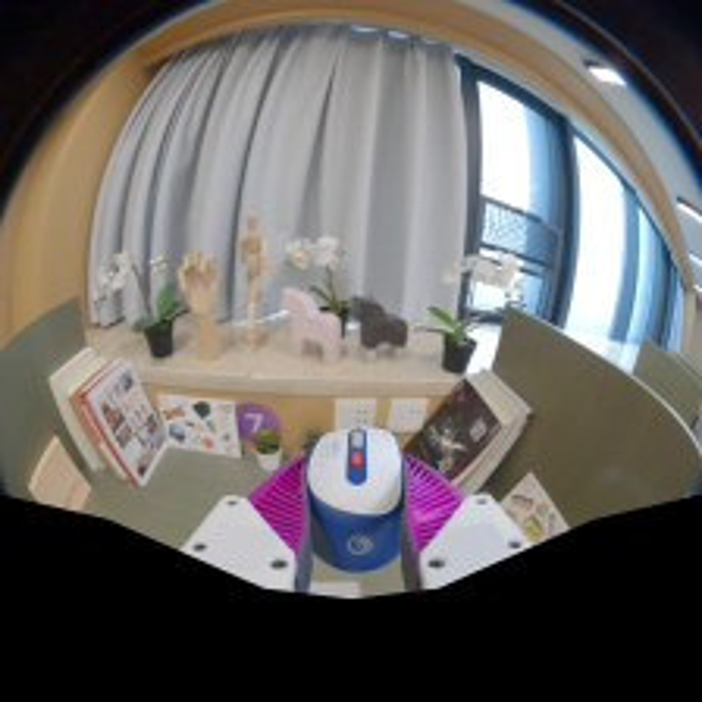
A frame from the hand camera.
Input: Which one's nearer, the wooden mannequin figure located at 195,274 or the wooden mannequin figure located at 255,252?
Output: the wooden mannequin figure located at 195,274
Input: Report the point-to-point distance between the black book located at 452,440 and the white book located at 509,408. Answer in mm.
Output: 135 millimeters
